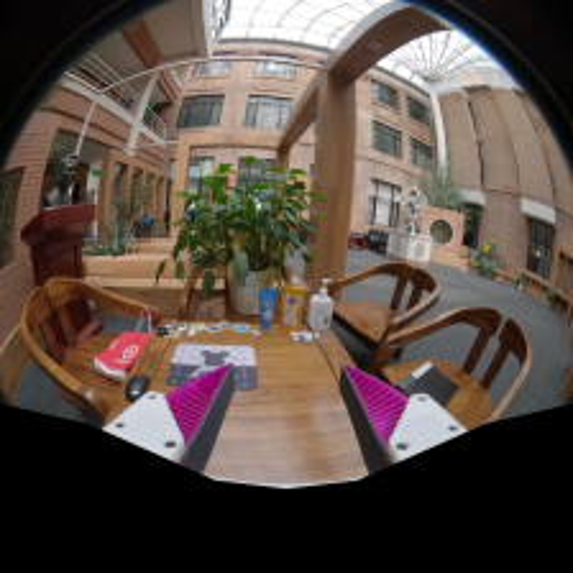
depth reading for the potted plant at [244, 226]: 1.146 metres
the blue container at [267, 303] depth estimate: 0.803 metres
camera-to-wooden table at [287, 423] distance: 0.428 metres
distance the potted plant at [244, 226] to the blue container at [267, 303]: 0.533 metres
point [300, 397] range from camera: 0.513 metres
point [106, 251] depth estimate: 2.407 metres
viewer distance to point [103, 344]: 0.791 metres
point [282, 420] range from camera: 0.436 metres
